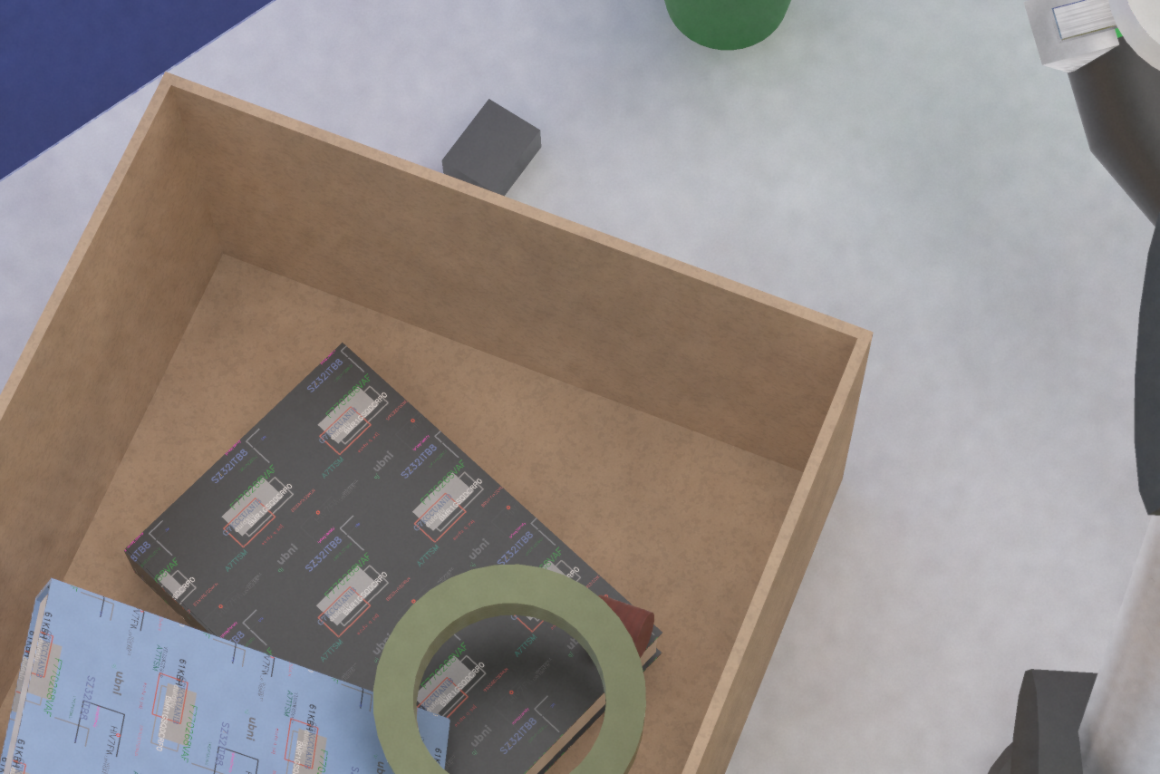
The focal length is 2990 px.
If I'm looking through this camera, how far away is the spot at pixel (718, 735)? 113 centimeters.
Depth estimate for the book near (362, 550), please. 126 centimeters.
What depth does the camera see the spot at pixel (395, 142) at? 137 centimeters.
what depth is the block near (493, 149) at 134 centimeters.
The spot at pixel (1129, 569) is how far from the camera? 129 centimeters.
